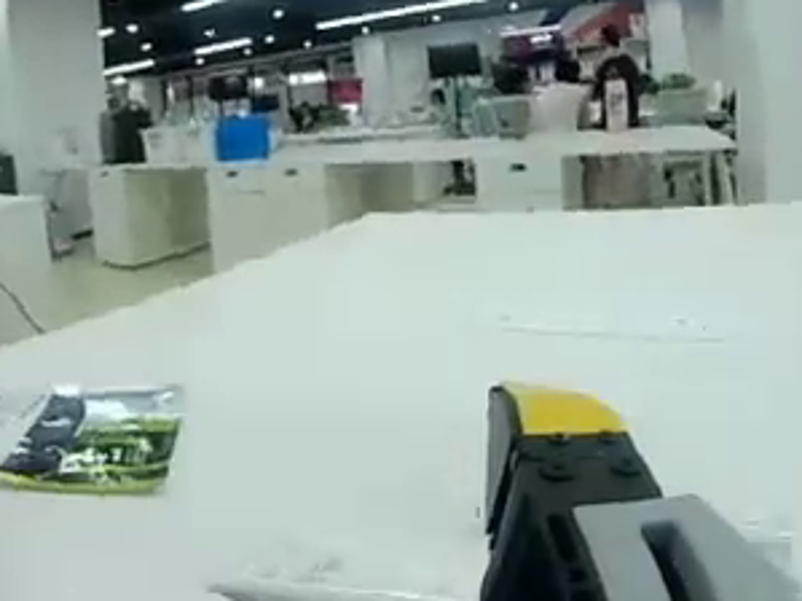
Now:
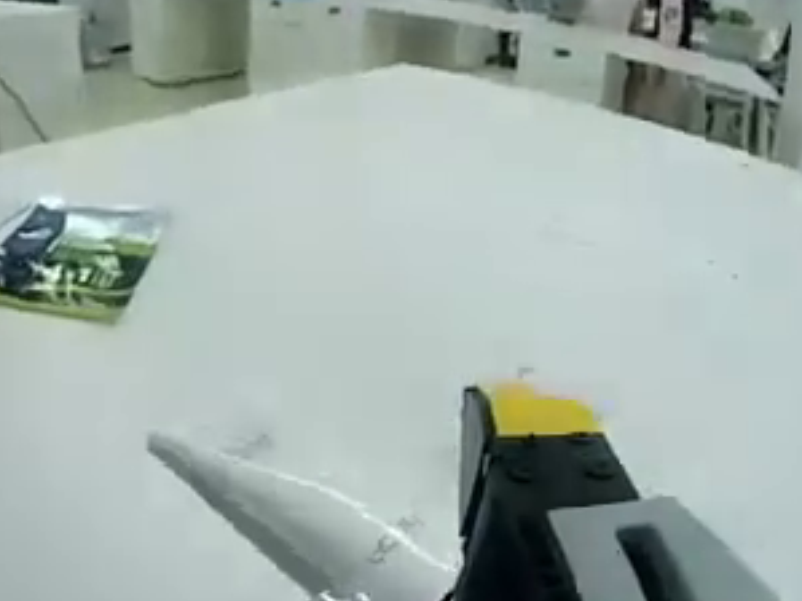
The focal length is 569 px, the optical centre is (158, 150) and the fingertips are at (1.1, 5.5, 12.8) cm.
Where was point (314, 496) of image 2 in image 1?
[387, 600]
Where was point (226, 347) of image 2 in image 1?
[270, 497]
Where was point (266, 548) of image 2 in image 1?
out of view
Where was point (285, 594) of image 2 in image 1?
out of view
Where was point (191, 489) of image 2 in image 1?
out of view
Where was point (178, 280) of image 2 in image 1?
[209, 445]
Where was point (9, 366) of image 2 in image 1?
[60, 543]
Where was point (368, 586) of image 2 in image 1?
out of view
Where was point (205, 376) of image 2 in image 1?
[256, 525]
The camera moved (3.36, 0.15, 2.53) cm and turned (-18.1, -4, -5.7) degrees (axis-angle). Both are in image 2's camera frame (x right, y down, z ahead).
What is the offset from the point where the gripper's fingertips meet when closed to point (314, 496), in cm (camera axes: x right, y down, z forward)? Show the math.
In image 1: (387, 600)
Lens distortion: too large to triangulate
Depth by eye ≈ 20.7 cm
Right of the camera ≈ 6.8 cm
Down from the camera ≈ 15.1 cm
From the fingertips = (right, down, depth) - fingertips = (6.8, 15.1, 20.7) - (1.1, 5.5, 12.8) = (5.7, 9.6, 7.9) cm
Between the fingers? no
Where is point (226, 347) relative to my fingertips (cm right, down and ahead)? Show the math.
In image 1: (270, 497)
Lens distortion: too large to triangulate
Depth by eye ≈ 31.1 cm
Right of the camera ≈ 3.9 cm
Down from the camera ≈ 11.3 cm
From the fingertips = (right, down, depth) - fingertips = (3.9, 11.3, 31.1) - (1.1, 5.5, 12.8) = (2.8, 5.8, 18.3) cm
Between the fingers? no
